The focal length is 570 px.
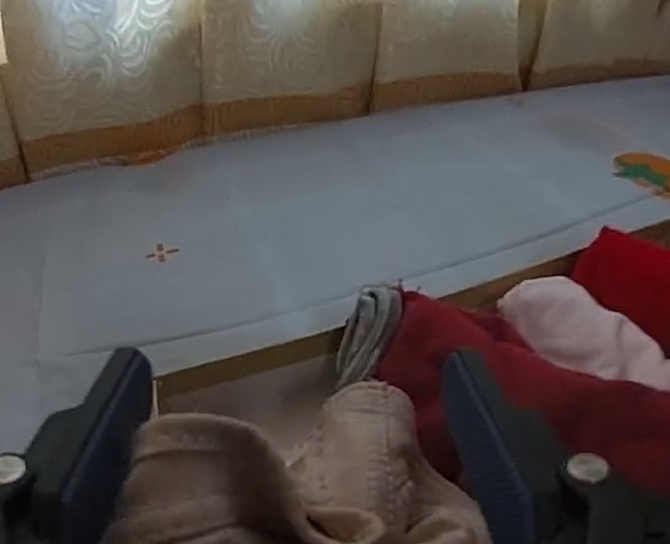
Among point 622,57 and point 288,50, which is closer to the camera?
point 288,50

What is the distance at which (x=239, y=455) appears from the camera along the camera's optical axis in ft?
0.371

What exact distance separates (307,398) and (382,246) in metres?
0.127

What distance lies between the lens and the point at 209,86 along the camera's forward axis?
41.7 centimetres

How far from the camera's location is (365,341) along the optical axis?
0.204 meters

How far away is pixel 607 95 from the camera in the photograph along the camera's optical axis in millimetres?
530

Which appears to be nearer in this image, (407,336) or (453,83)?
(407,336)

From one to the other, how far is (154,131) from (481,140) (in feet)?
0.874

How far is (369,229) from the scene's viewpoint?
339 mm

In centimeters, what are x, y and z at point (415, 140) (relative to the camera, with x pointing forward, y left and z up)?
(44.2, -6.6, 10.5)

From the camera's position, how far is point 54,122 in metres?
0.386

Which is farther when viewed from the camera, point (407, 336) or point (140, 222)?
point (140, 222)

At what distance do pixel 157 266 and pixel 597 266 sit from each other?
0.236 m

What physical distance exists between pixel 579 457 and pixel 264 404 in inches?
6.18

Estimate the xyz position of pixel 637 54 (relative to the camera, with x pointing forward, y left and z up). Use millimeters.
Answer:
(558, -363, 245)

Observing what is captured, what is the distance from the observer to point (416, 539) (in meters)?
0.134

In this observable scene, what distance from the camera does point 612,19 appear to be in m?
0.504

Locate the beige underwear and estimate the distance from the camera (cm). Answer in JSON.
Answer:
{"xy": [275, 543], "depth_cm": 11.8}
